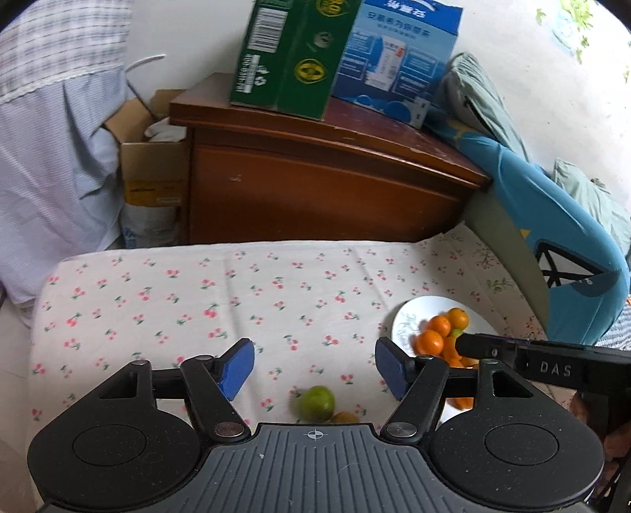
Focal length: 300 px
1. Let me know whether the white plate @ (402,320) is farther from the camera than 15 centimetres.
Yes.
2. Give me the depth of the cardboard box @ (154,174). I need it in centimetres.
I'd estimate 45.2 centimetres.
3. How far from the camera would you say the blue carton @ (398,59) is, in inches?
It's about 18.1 inches away.
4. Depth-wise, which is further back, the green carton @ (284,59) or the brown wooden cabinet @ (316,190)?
The brown wooden cabinet is more distant.
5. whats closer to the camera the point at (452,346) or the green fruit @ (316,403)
Should be the green fruit @ (316,403).
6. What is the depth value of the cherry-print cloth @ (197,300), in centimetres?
The camera is 29.5 centimetres from the cherry-print cloth @ (197,300).
